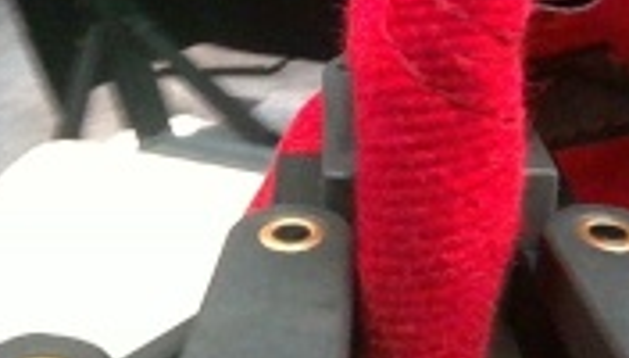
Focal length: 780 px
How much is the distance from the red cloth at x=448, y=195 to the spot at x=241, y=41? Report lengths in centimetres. Around 167.1 centimetres.
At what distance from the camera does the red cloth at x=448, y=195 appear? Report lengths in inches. It's roughly 2.8 inches from the lens.
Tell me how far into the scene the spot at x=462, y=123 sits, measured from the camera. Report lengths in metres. That's 0.069 metres.
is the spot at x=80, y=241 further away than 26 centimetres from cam Yes.
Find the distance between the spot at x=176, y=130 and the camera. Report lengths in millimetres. I'd say 1760 millimetres.
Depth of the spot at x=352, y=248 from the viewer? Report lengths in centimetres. Close to 7.7 centimetres.
